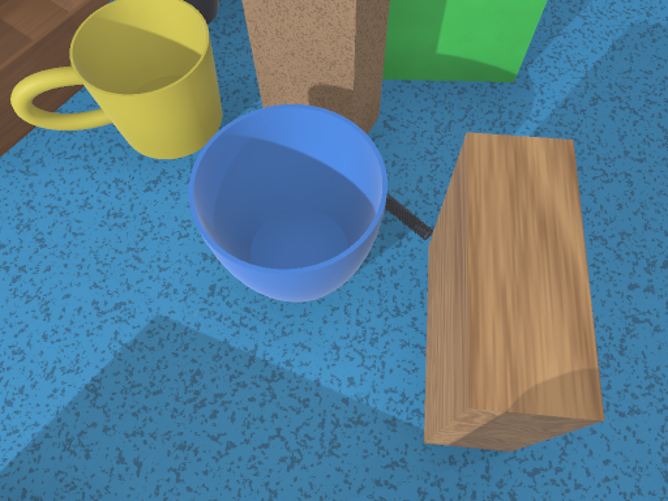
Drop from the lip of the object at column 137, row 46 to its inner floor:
56 millimetres
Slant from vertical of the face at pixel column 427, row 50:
0°
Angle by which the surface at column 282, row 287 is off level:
85°
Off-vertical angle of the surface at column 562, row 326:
90°
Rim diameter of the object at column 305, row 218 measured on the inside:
81 millimetres
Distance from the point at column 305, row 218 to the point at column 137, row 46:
147 millimetres
